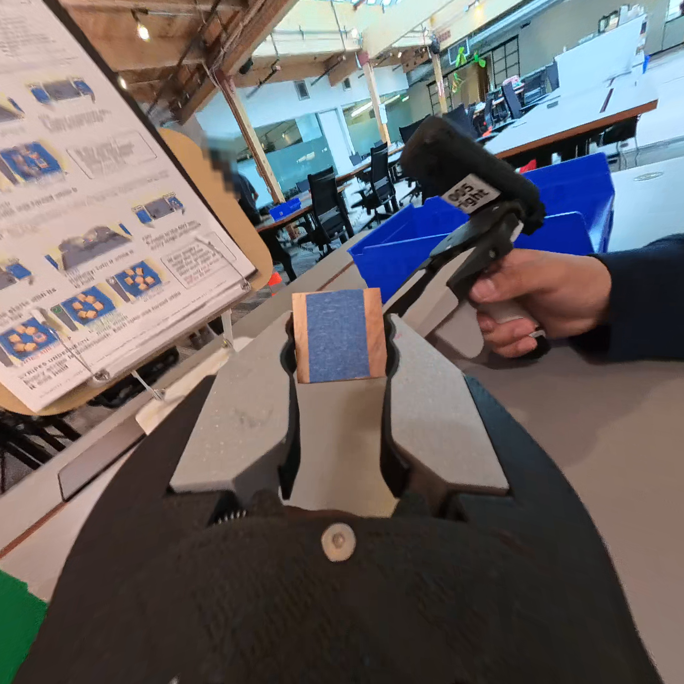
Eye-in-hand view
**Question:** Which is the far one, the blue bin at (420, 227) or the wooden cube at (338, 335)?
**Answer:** the blue bin

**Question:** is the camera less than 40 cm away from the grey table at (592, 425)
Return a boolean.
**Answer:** true

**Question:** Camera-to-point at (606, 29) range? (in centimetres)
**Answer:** 426 cm

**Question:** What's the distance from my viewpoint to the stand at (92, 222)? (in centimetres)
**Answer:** 32 cm

